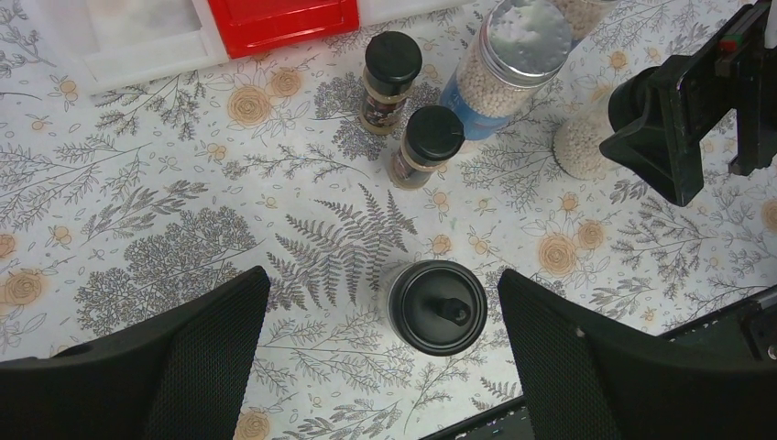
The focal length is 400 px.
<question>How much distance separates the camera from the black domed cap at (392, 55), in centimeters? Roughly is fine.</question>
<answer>28 centimetres</answer>
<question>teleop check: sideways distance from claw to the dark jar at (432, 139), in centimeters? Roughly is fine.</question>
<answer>right 3 centimetres</answer>
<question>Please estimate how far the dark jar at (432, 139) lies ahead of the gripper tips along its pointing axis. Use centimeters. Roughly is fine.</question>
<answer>14 centimetres</answer>
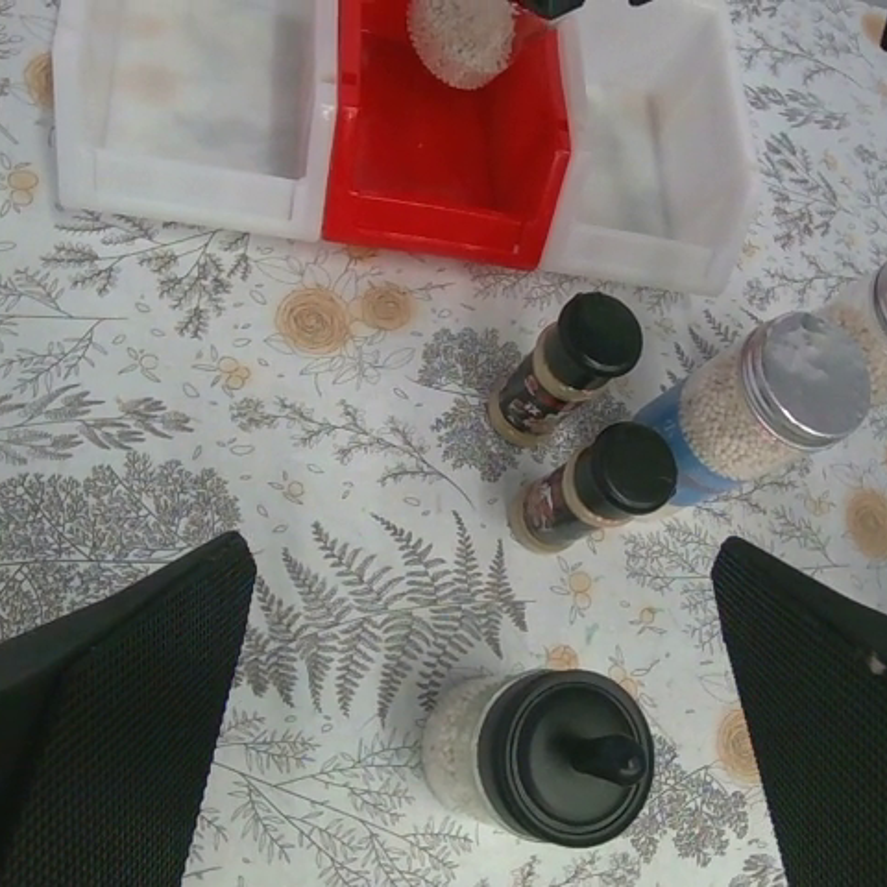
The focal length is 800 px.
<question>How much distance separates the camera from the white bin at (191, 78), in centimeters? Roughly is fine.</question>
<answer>44 centimetres</answer>
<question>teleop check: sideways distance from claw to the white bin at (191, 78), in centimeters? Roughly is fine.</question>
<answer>left 17 centimetres</answer>
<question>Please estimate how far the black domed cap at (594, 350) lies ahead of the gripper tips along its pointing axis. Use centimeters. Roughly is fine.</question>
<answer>18 centimetres</answer>
